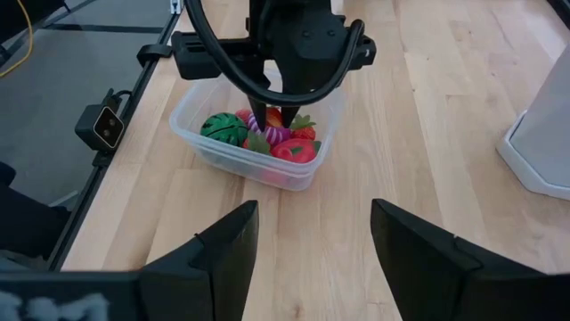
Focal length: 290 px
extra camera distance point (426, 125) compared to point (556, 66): 97mm
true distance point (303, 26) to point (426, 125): 273mm
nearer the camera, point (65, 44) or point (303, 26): Point (303, 26)
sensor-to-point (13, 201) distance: 690mm
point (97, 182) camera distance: 357mm
